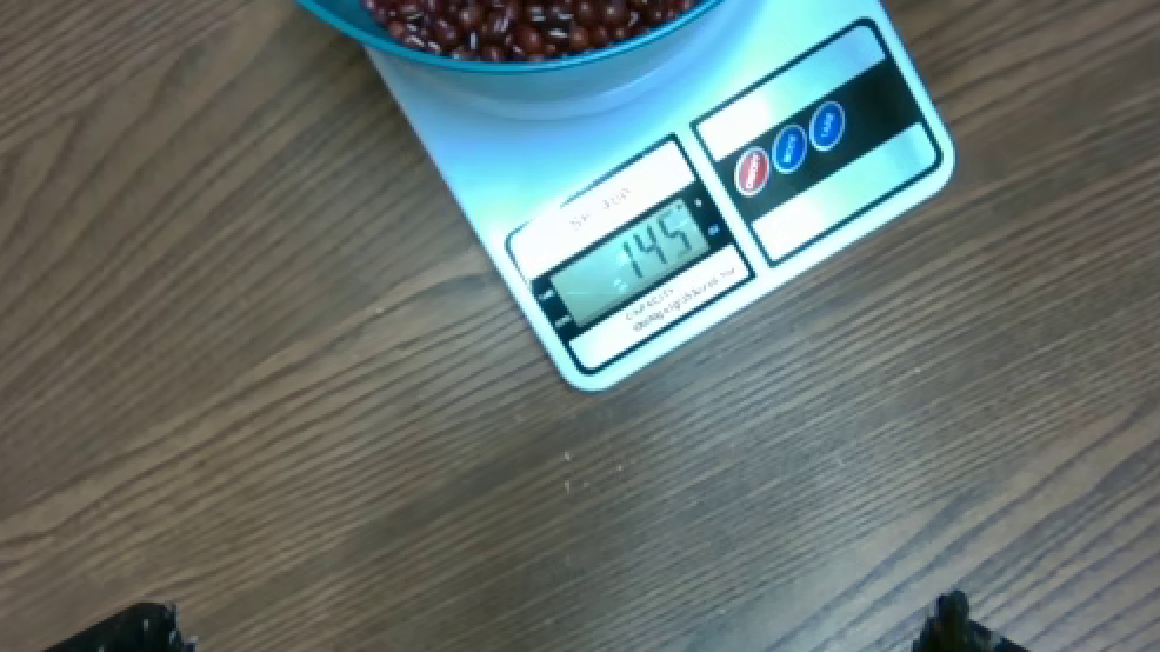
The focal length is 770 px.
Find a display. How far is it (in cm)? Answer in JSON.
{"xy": [627, 267], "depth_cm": 25.9}
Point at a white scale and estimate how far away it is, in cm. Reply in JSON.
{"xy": [652, 208], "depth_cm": 25.7}
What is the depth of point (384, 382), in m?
0.284
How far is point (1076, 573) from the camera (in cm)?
27.1
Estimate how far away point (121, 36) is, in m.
0.286
